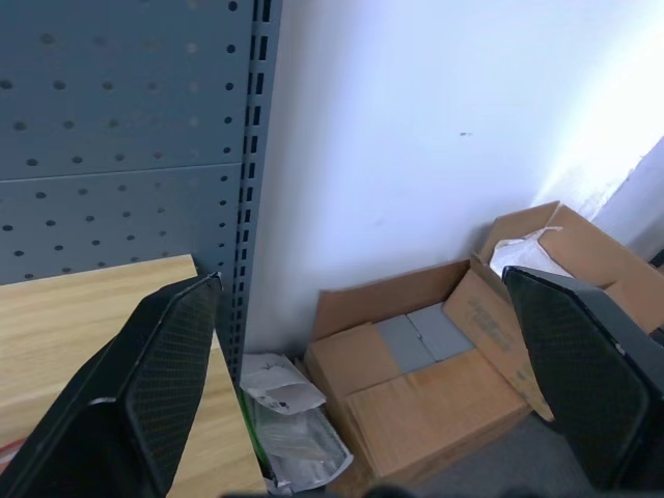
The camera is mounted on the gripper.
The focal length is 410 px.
The estimated distance from the surface at <551, 332> to the surface at <79, 122> is 329 mm.
The estimated distance from the surface at <546, 213> to the surface at <339, 380> is 588 mm.
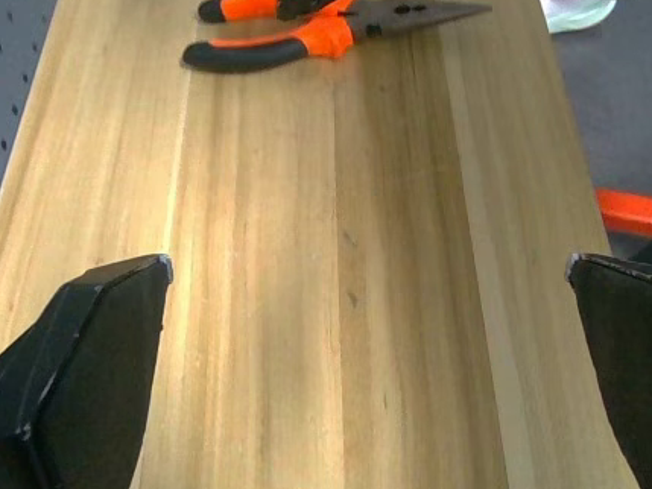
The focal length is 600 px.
The estimated distance from the surface at <189, 192> to the surface at <388, 104> is 115 mm.
The estimated distance from the surface at <646, 407> to the surface at <110, 476> is 72 mm.
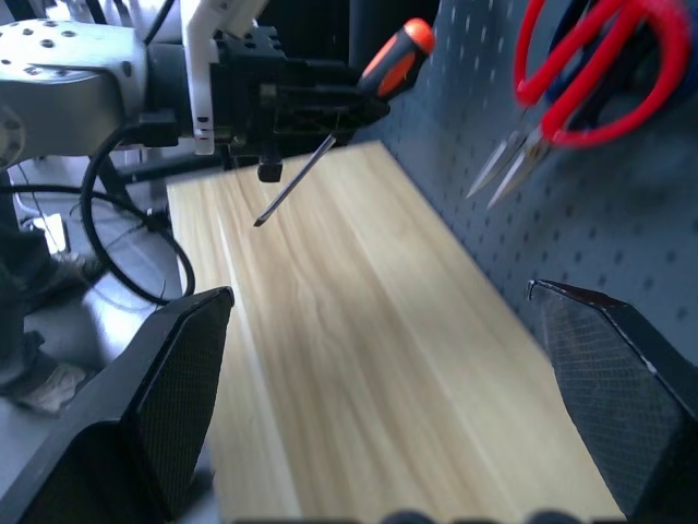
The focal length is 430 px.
The estimated distance from the surface at <324, 307> to the surface at <665, 402> is 373 mm.
The estimated distance from the surface at <57, 34> to the surface at <477, 425> is 379 mm.
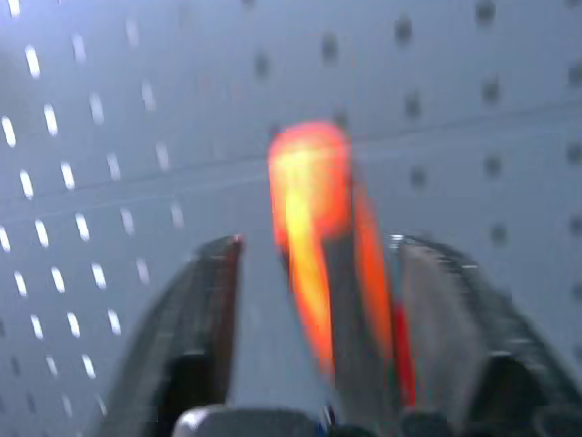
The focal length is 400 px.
The estimated distance from the surface at <556, 13> to the surface at <361, 30> is 65 mm.
The estimated distance from the surface at <84, 173> to the surface at <453, 395> is 159 mm.
